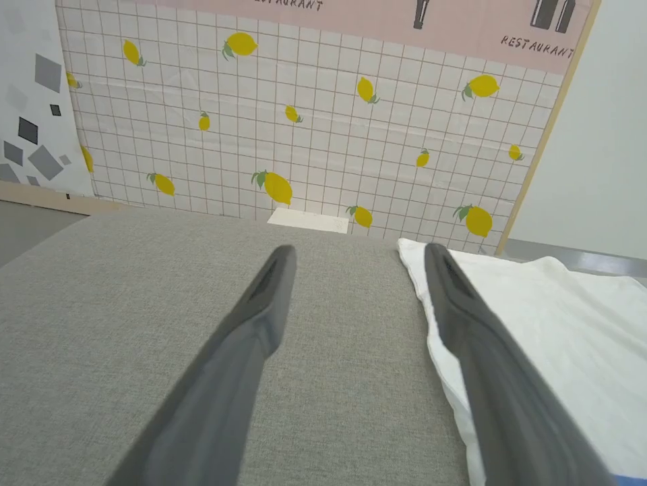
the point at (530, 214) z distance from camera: 106.8 centimeters.
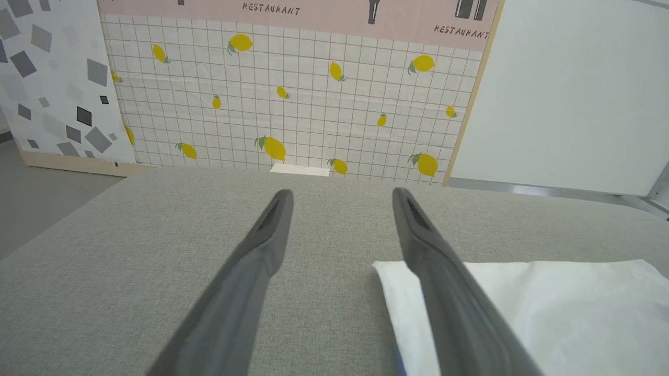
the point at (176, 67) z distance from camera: 86.1 centimeters.
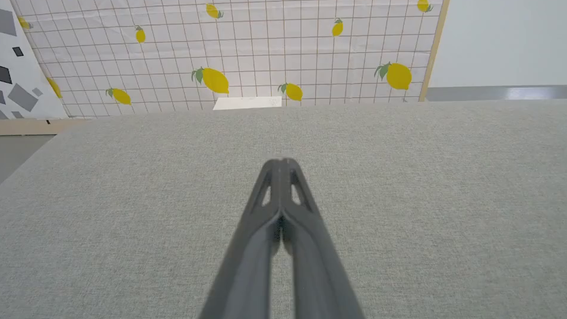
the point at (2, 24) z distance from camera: 81.2 centimeters.
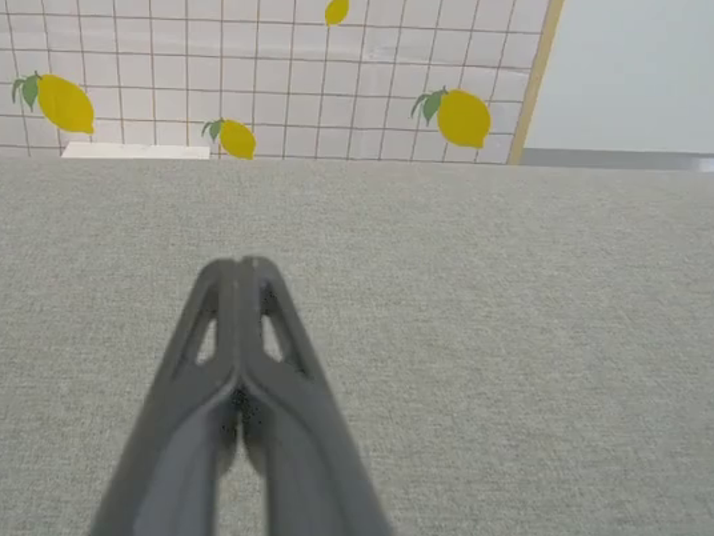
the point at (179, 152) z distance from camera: 95.9 centimeters.
